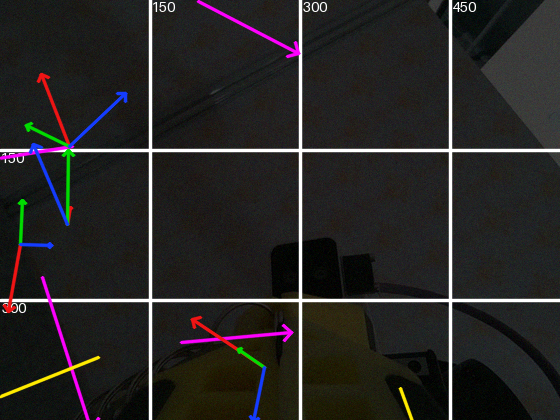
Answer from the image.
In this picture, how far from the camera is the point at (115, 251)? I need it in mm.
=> 653
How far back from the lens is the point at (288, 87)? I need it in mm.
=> 697
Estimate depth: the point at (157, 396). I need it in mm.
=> 59
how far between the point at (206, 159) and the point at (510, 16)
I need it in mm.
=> 2332
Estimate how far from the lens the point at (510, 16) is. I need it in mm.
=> 2053
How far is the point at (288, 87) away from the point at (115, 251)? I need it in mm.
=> 468
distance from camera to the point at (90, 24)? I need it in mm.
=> 432
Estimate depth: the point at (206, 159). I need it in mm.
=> 677
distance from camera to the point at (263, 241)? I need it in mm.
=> 648
